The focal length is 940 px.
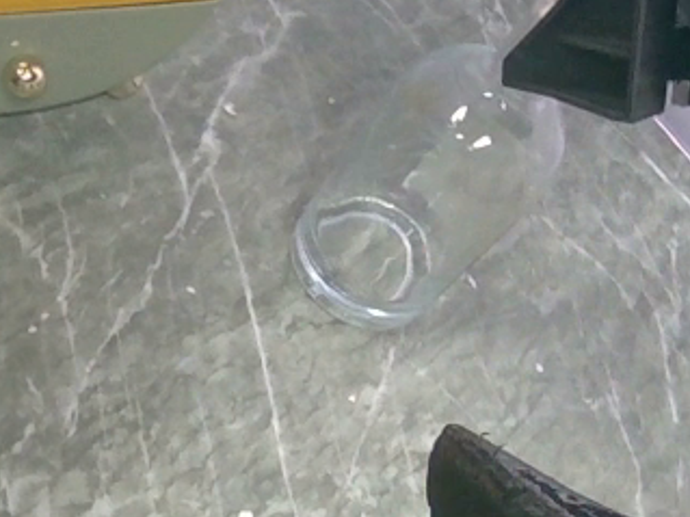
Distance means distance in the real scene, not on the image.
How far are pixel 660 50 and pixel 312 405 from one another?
252 millimetres

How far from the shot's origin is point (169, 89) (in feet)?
1.933

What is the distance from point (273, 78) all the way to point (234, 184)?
0.098 meters

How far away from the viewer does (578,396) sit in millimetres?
597

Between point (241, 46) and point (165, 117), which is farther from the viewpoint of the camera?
point (241, 46)

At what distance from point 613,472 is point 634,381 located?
0.071 metres

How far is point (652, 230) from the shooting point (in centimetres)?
71.0

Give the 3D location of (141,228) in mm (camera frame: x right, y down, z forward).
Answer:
(-117, -17, 526)

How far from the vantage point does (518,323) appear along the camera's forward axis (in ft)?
1.995

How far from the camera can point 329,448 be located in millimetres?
502

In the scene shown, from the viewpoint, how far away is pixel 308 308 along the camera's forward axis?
1.790 ft

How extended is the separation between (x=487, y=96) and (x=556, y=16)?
63 mm

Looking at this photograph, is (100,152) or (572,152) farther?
(572,152)

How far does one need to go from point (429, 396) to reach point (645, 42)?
25.4cm

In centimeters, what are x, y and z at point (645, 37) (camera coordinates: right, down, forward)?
(10.3, -7.7, 35.5)

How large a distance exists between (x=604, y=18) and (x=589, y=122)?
0.378m

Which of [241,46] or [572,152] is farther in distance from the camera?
[572,152]

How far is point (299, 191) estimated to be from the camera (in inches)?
23.26

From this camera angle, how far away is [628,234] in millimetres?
698

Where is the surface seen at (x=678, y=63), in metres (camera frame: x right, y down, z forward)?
(0.116, -0.068, 0.360)

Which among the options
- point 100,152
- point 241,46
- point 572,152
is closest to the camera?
point 100,152

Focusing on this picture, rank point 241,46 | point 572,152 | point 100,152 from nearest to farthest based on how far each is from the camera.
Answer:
point 100,152 → point 241,46 → point 572,152

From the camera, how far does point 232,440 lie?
48.0 centimetres
